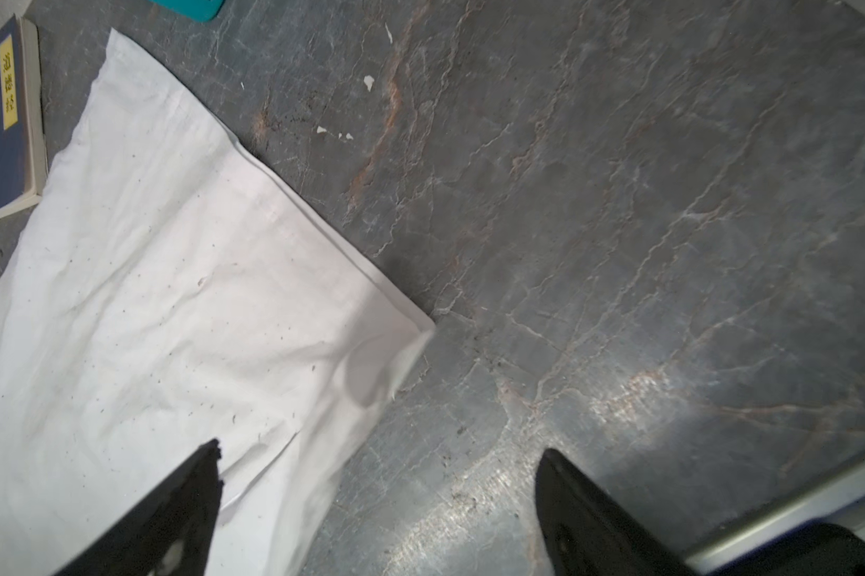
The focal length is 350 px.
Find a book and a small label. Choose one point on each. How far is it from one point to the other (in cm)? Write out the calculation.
Book: pixel (7, 151), depth ≈ 37.5 cm
Small label: pixel (7, 61), depth ≈ 38.0 cm
Difference across the image ≈ 9.2 cm
Depth difference = 38.0 − 37.5 = 0.5 cm
Straight-line distance = √(difference across the image² + depth difference²) = √(9.2² + 0.5²) = 9.2 cm
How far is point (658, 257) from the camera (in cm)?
19.4
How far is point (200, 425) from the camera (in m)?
0.298
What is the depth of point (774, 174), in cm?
17.8
